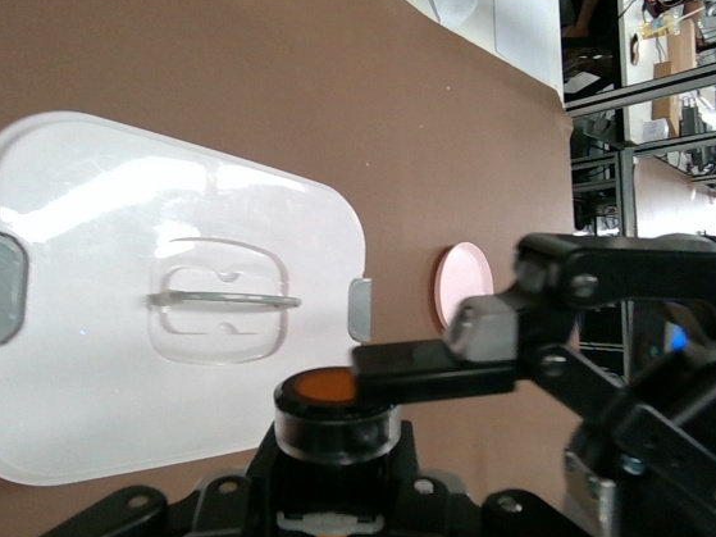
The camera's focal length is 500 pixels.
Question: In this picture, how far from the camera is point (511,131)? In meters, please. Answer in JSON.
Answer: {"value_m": 1.100}

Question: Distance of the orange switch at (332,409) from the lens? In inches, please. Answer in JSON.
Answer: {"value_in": 4.8}

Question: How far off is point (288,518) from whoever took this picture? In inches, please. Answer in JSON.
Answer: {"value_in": 4.8}

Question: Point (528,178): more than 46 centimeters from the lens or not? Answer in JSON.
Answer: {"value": true}

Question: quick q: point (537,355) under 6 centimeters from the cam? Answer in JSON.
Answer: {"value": false}

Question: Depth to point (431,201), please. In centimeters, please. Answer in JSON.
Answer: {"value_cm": 86.1}

